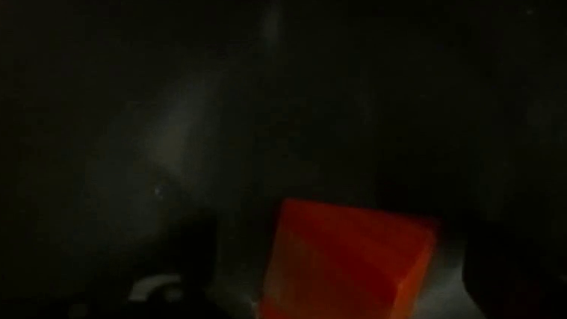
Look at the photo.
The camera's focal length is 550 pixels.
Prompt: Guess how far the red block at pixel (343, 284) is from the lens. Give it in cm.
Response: 13.8 cm

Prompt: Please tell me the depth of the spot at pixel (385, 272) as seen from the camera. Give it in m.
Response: 0.132 m

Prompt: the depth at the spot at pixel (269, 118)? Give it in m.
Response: 0.144 m

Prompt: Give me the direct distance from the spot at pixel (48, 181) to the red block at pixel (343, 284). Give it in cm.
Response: 7.5 cm

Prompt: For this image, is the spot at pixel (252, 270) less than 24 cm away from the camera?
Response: yes

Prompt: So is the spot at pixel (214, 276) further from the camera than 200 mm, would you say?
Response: no

